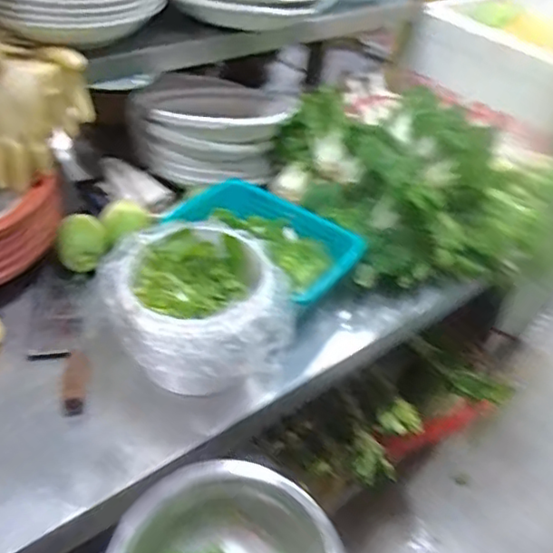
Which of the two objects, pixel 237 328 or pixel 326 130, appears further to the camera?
pixel 326 130

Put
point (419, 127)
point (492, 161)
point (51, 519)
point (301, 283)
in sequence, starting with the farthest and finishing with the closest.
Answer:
1. point (419, 127)
2. point (492, 161)
3. point (301, 283)
4. point (51, 519)

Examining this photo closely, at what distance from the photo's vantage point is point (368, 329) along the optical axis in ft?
3.446

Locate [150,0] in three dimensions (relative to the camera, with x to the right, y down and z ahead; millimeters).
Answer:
(-208, -453, 1039)

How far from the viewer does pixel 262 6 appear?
114.5cm

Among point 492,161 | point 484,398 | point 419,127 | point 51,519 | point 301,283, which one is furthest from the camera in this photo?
point 484,398

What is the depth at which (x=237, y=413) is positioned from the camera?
882 millimetres

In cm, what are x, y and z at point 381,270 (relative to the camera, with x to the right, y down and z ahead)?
(18.1, -1.0, 109.8)

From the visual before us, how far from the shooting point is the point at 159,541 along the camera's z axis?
486mm

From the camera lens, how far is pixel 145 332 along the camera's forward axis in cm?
79.3

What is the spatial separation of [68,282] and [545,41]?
137.4 centimetres

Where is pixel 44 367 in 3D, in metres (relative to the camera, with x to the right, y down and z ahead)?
(-0.331, 0.130, 0.894)

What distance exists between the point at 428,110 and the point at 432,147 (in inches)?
4.59

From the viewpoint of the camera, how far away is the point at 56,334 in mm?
953

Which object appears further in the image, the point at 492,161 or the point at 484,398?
the point at 484,398

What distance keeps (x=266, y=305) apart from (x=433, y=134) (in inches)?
24.54

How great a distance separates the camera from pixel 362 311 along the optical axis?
1078mm

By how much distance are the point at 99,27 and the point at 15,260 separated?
402 millimetres

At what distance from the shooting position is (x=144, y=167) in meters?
1.170

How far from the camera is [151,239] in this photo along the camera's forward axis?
0.906 meters

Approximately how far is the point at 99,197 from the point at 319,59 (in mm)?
927

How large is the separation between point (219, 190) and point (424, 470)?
1.134 m

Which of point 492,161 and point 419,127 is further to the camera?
point 419,127
